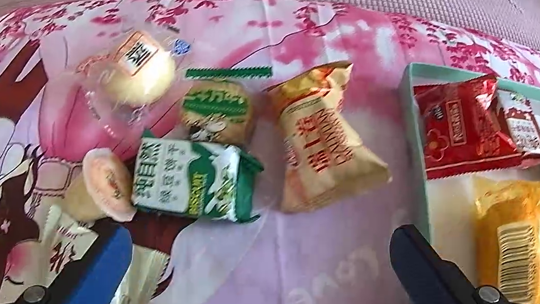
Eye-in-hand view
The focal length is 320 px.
- Range to the green biscuit packet @ (181, 177)?
- 16.9 cm.
- How long is the green biscuit packet @ (181, 177), as best you can tell?
- 7.1 cm.
- Not the length, the width: how wide is the green biscuit packet @ (181, 177)?
- 4.1 cm.
- How much distance separates the camera from the yellow bread packet @ (330, 165)?
- 16.0 cm.
